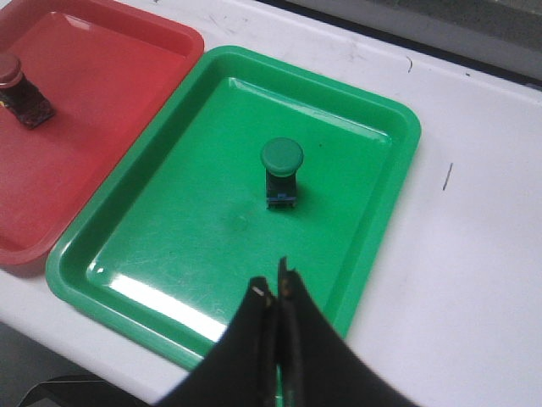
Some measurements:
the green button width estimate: 3.7 centimetres
